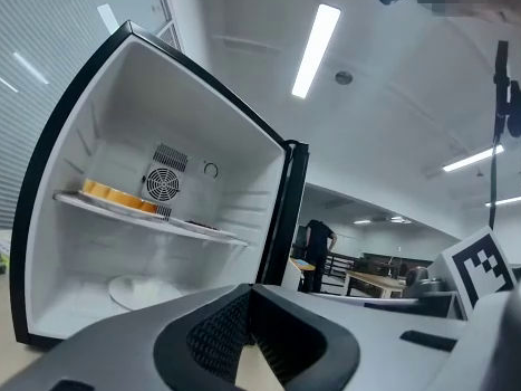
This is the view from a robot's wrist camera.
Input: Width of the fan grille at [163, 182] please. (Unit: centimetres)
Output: 8.2
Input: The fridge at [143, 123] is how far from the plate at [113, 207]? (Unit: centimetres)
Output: 26.0
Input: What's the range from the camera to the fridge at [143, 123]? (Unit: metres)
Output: 0.347
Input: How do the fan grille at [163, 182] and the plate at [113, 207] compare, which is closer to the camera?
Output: plate
